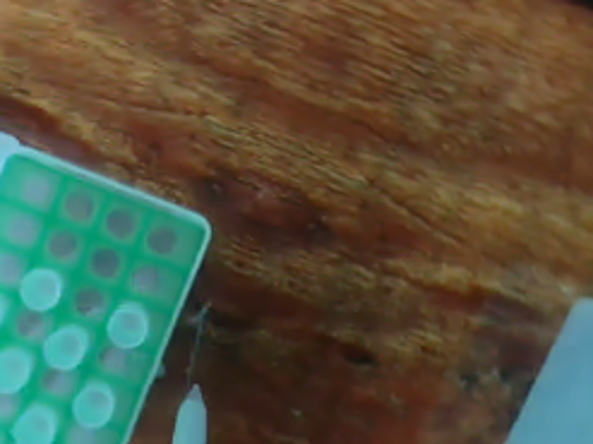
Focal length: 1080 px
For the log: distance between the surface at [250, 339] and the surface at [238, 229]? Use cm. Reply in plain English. It's about 5.7 cm.
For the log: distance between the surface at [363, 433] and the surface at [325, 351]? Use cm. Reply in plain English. It's about 4.6 cm.
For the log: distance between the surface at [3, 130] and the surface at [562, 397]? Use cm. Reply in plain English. It's about 30.2 cm.
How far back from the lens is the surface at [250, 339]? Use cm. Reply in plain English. 55.8 cm, roughly.
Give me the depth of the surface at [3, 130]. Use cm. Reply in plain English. It's 54.2 cm away.
